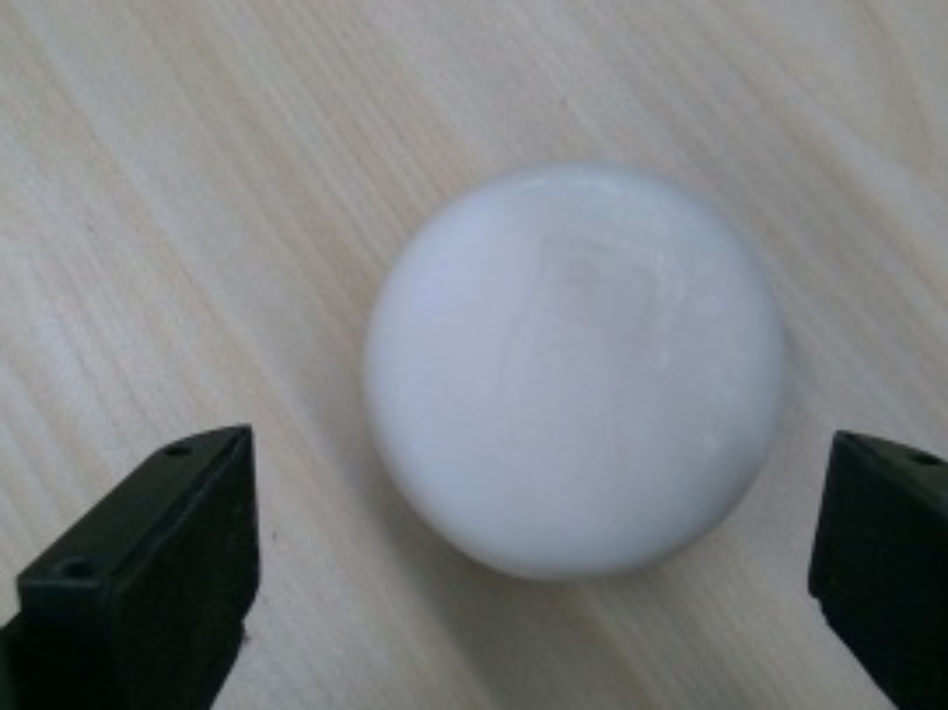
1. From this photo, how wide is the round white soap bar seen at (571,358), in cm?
6.2
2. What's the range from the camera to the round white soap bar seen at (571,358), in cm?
11.1
